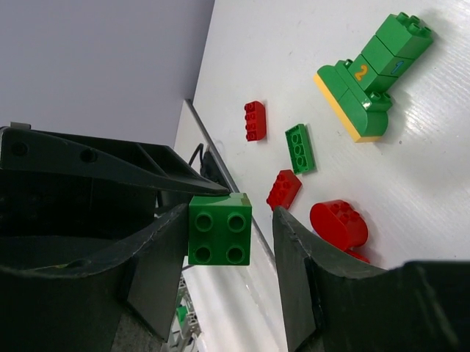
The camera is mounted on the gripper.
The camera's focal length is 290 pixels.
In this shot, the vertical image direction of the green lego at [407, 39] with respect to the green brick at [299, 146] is up.
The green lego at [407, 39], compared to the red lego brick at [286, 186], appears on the right side in the image.
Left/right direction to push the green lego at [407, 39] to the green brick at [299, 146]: left.
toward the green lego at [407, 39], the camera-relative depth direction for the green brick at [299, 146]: closer
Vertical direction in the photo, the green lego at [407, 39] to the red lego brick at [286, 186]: down.
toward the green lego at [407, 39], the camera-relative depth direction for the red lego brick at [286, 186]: closer
